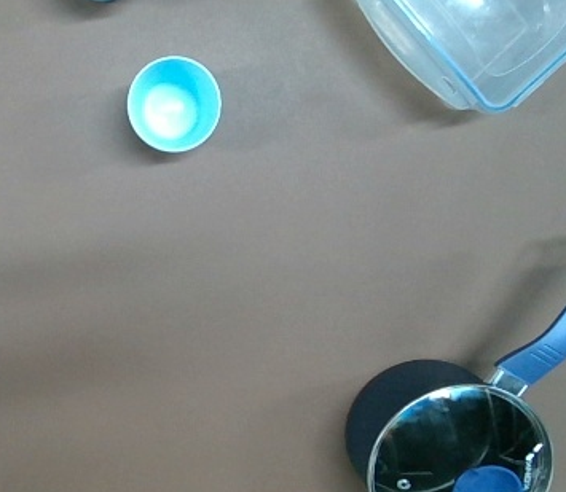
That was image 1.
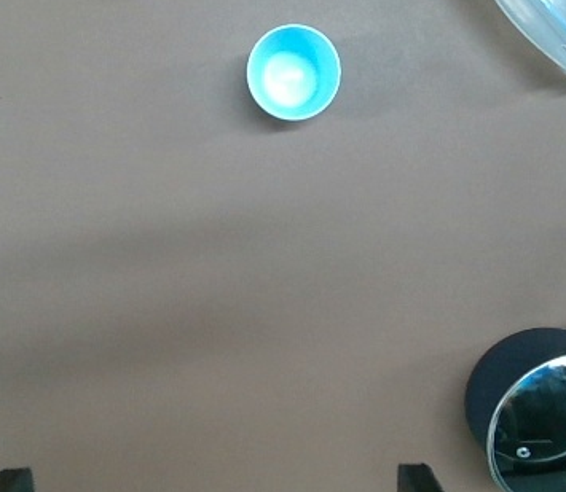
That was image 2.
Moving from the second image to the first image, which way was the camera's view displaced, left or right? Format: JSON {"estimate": "right"}
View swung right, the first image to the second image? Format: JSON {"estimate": "no"}
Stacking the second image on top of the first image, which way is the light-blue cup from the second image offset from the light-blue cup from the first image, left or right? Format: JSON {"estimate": "right"}
